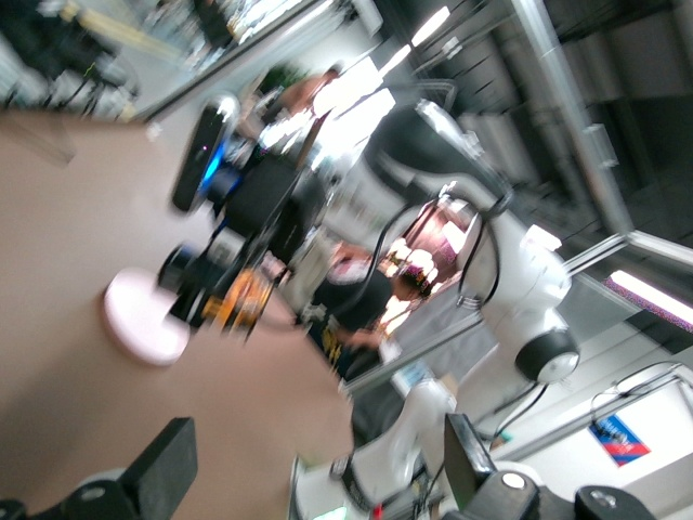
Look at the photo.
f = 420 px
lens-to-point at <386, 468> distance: 34.4 in
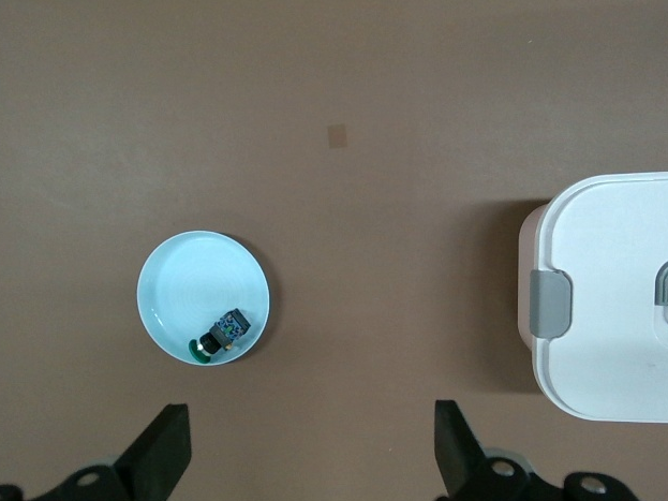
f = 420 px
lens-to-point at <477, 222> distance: 21.0 in
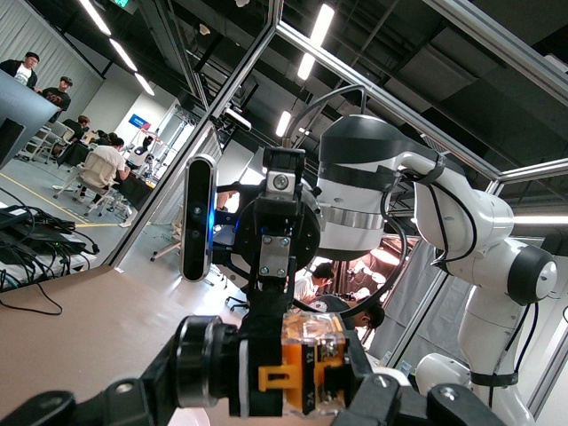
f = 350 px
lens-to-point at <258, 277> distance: 9.3 in
